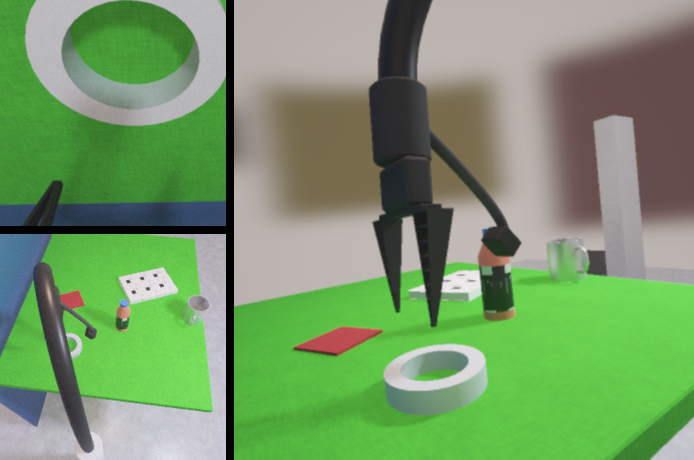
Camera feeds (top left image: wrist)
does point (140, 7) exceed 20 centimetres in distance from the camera No.
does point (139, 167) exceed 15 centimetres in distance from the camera Yes.
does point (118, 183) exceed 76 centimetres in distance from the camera No.
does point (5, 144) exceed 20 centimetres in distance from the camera Yes.
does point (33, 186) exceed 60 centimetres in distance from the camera No.
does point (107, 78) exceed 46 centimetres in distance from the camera No.
